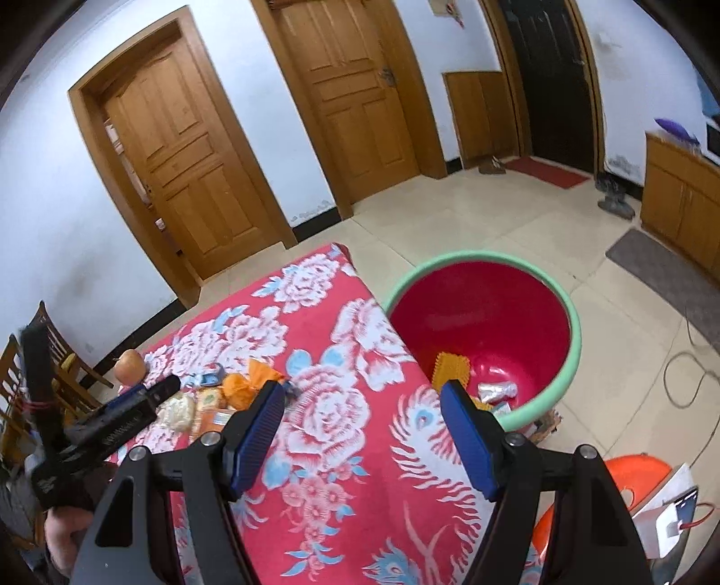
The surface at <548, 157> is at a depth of 184.4 cm.
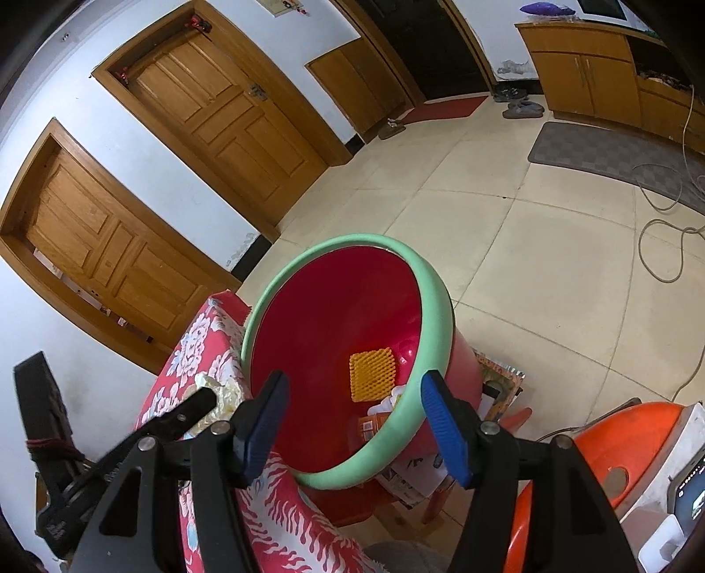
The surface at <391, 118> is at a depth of 202.4 cm.
